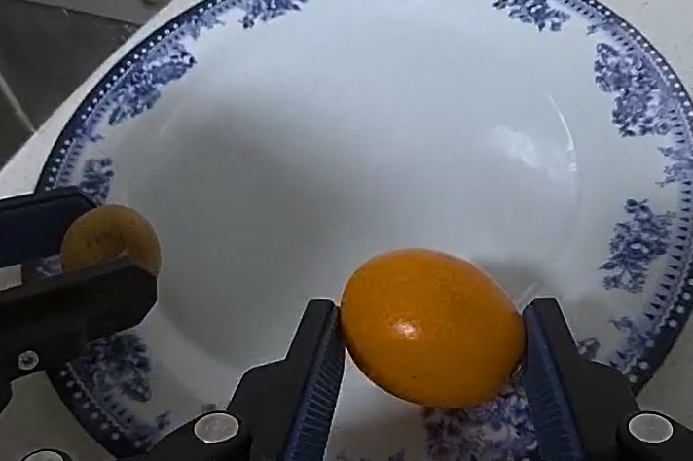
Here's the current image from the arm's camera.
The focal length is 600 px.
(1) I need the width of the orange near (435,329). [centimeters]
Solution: roughly 3.8 cm
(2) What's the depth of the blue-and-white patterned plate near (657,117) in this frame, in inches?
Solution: roughly 6.9 in
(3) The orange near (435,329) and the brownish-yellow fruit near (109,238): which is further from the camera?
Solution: the brownish-yellow fruit
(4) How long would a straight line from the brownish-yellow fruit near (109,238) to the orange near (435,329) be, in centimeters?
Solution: roughly 8.5 cm
